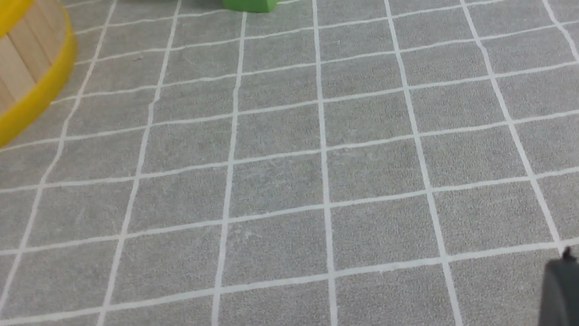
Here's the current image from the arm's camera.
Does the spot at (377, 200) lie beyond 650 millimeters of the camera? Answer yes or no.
No.

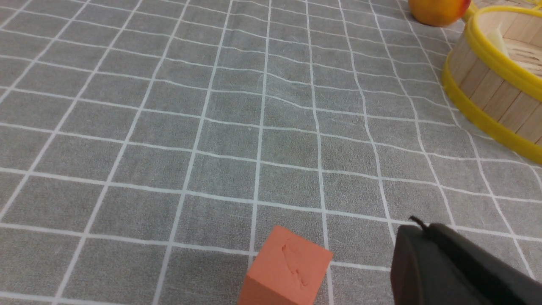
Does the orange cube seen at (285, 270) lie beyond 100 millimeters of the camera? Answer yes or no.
Yes.

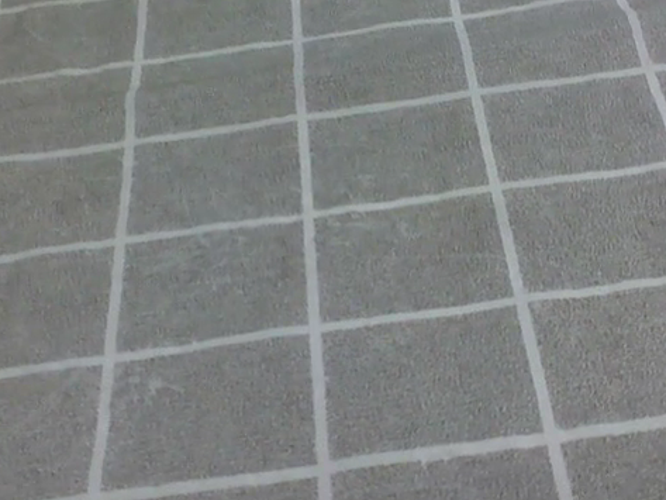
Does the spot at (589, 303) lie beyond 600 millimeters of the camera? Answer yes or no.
No.

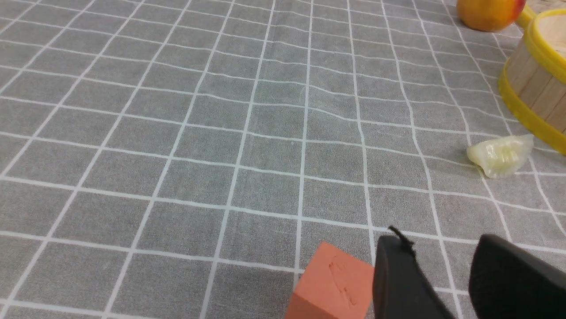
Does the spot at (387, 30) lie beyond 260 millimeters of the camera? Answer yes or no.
Yes.

